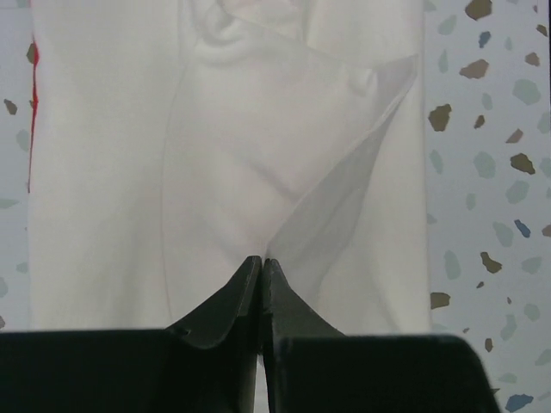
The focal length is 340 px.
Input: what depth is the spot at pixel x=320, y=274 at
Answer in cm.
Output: ~22.5 cm
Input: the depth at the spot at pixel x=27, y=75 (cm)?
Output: ~21.0 cm
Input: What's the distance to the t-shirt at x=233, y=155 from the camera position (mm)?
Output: ~219 mm
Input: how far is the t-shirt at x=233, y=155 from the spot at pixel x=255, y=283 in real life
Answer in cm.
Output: ~12.6 cm
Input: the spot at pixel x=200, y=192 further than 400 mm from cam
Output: No
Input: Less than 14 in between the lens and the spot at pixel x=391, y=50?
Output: Yes
